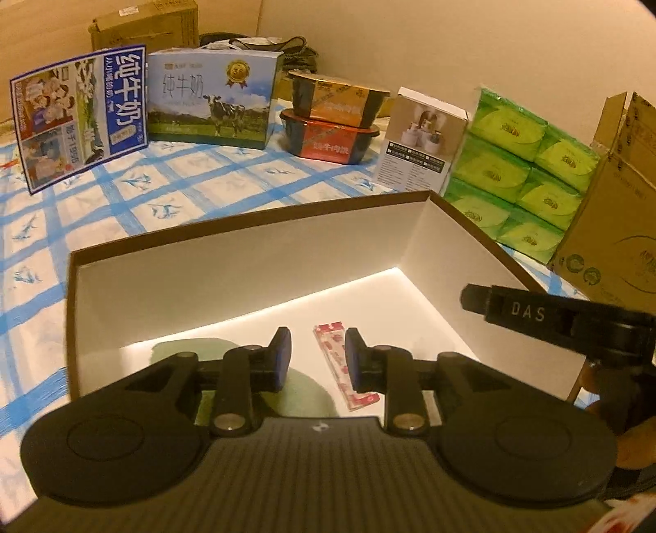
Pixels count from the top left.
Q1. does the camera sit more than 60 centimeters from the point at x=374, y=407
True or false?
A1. false

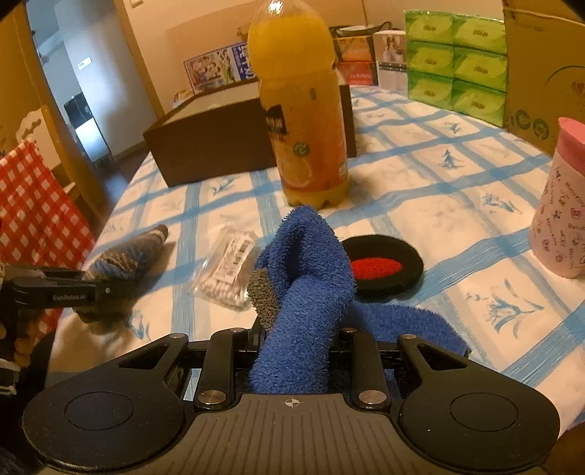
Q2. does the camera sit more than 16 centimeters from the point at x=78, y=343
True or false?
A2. true

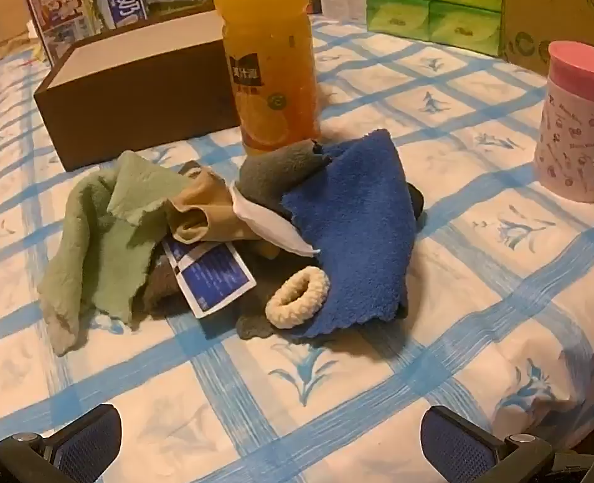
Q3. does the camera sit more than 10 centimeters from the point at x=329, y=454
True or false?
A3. true

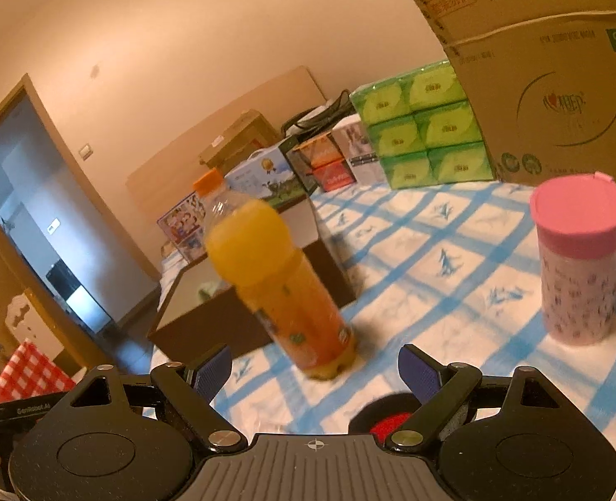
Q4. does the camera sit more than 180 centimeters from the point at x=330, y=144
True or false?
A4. false

